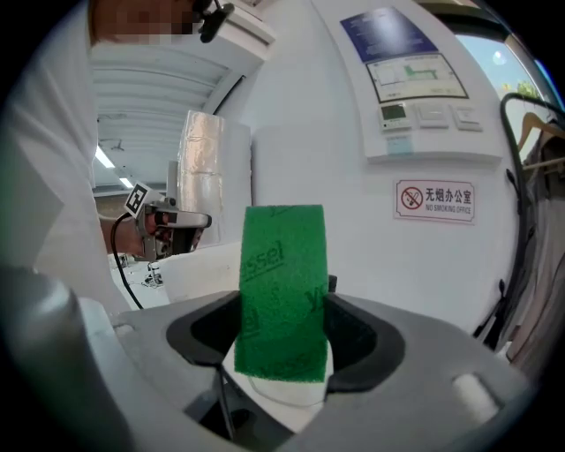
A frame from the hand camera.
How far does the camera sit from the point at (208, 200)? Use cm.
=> ~57.8 centimetres
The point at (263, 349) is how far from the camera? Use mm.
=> ~77 millimetres
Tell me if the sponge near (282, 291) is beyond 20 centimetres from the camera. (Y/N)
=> N
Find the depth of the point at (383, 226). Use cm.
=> ~36.4 centimetres
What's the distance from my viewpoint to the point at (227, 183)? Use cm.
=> ~63.7 centimetres
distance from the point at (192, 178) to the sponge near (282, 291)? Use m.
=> ~0.642 metres
